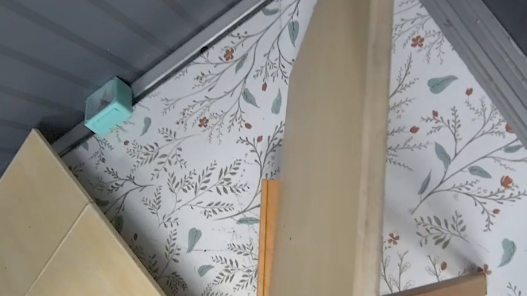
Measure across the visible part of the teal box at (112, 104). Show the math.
True size ~ 7.5 cm
Opposite edges: (86, 126), (130, 90)
Size in the image = sqrt((130 - 86)**2 + (126 - 90)**2) = 57 px
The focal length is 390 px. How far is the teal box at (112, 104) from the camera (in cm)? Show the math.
Depth = focal length * true size / size in the image = 390 * 7.5 / 57 = 51.3 cm
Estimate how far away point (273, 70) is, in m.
0.499
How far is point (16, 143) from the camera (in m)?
0.563
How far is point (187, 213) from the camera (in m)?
0.502
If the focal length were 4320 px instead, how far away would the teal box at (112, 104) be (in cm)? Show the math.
Depth = focal length * true size / size in the image = 4320 * 7.5 / 57 = 568.4 cm
